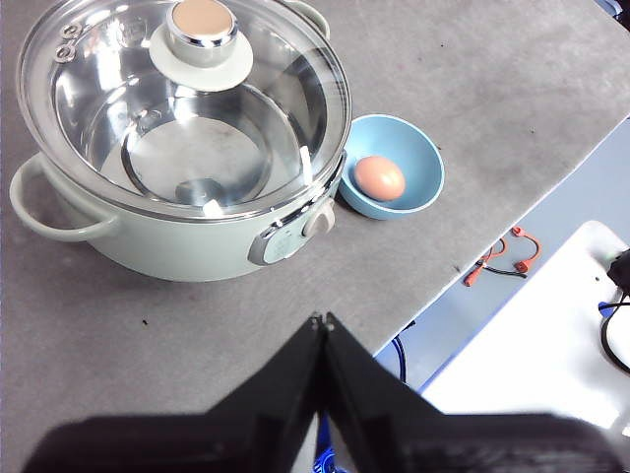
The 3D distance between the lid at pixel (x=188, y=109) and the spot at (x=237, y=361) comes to 24 centimetres.
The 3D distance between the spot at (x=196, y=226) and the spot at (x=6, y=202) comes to 24 centimetres.
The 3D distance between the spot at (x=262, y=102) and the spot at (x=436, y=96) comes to 27 centimetres.
